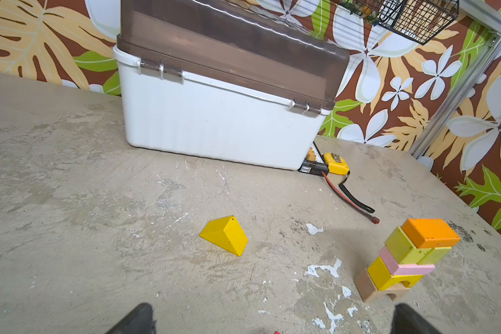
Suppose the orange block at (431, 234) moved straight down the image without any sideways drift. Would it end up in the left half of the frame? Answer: No
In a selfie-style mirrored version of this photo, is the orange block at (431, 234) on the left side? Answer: Yes
